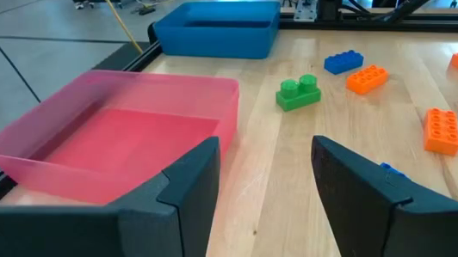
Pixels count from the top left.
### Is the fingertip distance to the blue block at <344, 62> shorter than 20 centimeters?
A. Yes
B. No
B. No

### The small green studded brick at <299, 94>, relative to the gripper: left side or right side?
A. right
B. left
A. right

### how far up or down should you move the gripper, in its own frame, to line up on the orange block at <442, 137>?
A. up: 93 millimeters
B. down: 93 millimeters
B. down: 93 millimeters

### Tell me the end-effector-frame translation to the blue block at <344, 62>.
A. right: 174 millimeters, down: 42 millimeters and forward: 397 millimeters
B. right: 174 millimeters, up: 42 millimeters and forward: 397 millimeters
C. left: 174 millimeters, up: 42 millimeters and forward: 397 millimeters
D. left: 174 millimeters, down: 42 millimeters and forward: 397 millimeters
A. right: 174 millimeters, down: 42 millimeters and forward: 397 millimeters

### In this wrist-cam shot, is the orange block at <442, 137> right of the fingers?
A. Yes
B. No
A. Yes

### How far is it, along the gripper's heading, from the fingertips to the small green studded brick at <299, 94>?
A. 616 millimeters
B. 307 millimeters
B. 307 millimeters

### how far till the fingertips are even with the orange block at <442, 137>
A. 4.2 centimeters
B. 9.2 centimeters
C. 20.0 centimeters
C. 20.0 centimeters

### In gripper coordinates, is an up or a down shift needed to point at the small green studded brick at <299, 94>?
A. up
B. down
B. down

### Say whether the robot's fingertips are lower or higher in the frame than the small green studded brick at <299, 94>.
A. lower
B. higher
A. lower

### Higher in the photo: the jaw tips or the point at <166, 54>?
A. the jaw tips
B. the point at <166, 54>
B. the point at <166, 54>

